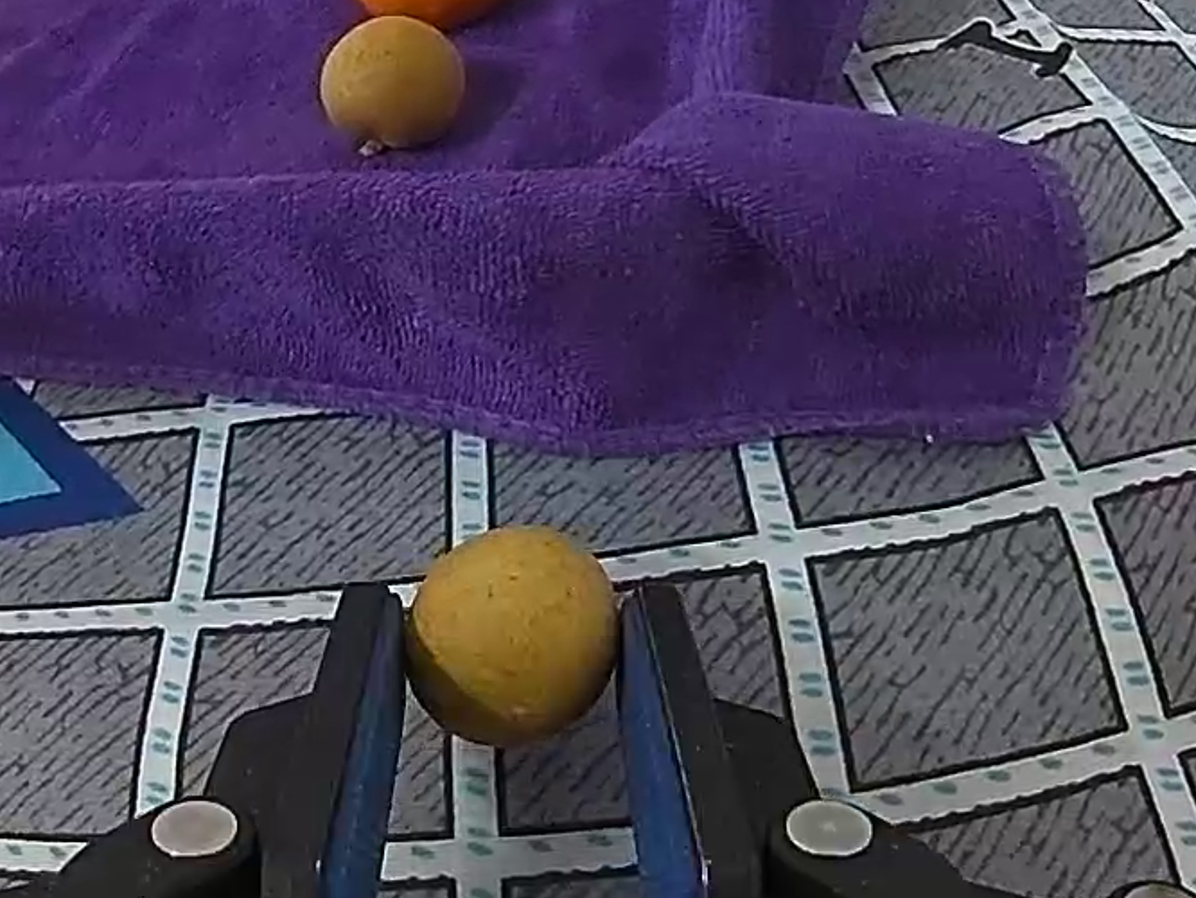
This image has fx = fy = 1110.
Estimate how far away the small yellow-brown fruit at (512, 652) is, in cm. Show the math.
Real size ≈ 2.3 cm
Endpoints: (507, 528), (517, 747)
Apparent size = √((517 - 507)² + (747 - 528)²) = 219 px
Depth = focal length · real size / apparent size = 1110 · 2.3 / 219 = 11.7 cm
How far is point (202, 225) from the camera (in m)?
0.164
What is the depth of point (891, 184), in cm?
14.3
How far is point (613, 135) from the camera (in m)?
0.205
